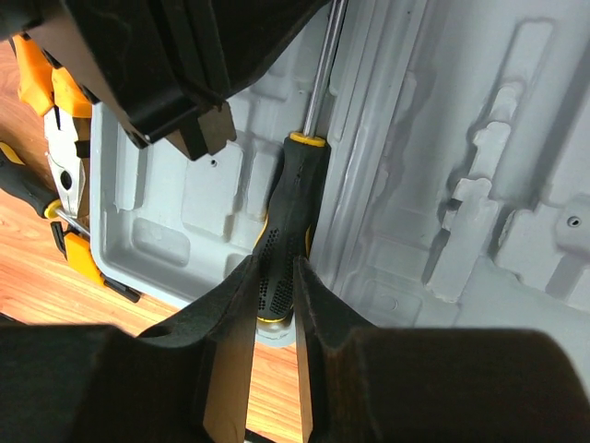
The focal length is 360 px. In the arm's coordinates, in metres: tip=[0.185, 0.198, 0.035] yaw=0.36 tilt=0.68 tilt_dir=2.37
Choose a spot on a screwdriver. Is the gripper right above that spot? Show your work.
Screwdriver: at (286, 235)
Where the gripper would land: (278, 265)
Gap right in the picture ≈ 0.003 m
Gap up in the picture ≈ 0.013 m
Picture right, in the arm's axes = (cos(yaw), sin(yaw)) = (cos(0.36), sin(0.36)) = (0.936, 0.352)
Picture up, in the arm's axes = (-sin(yaw), cos(yaw)) = (-0.352, 0.936)
Move = gap right × picture right + gap up × picture up = 0.003 × (0.936, 0.352) + 0.013 × (-0.352, 0.936) = (-0.002, 0.013) m
New position = tip + move = (0.185, 0.198) + (-0.002, 0.013) = (0.183, 0.211) m
Length of the move = √((-0.002)² + 0.013²) = 0.013 m
Lined up (within 0.02 m)? 0.013 < 0.02, so yes
